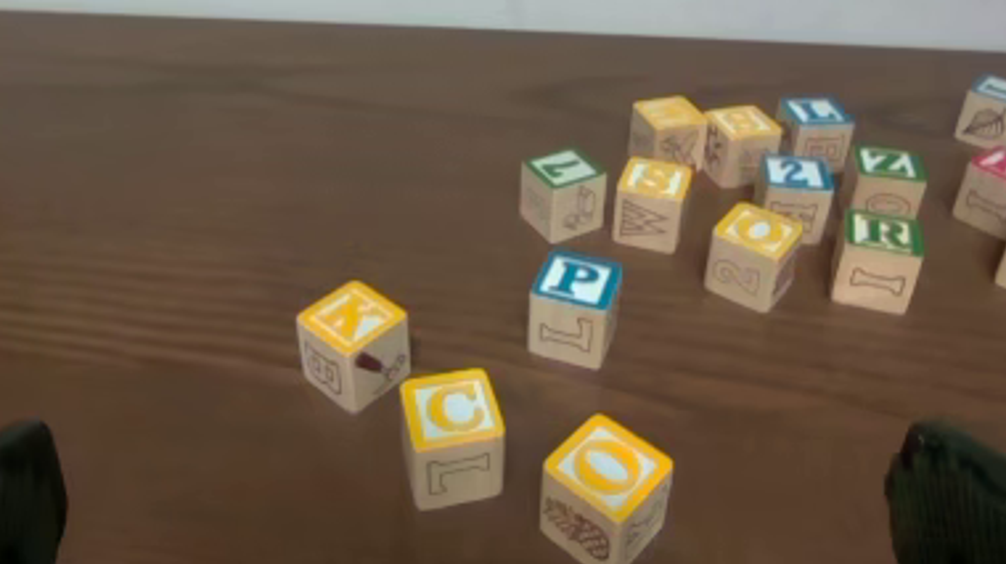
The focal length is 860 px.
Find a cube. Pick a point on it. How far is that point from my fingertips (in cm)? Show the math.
Where the fingertips would meet: at (460, 471), depth ≈ 9.5 cm
Cube: at (607, 480), depth ≈ 25.3 cm
Forward = object depth - fingertip depth = 25.3 - 9.5 = 15.8 cm
Right of the fingertips ≈ 4.2 cm
Down from the fingertips ≈ 5.9 cm
Straight-line distance = √(forward² + right² + down²) = √(15.8² + 4.2² + 5.9²) = 17.4 cm
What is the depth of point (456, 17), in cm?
62.6
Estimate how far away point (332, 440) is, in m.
0.30
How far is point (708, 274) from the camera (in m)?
0.37
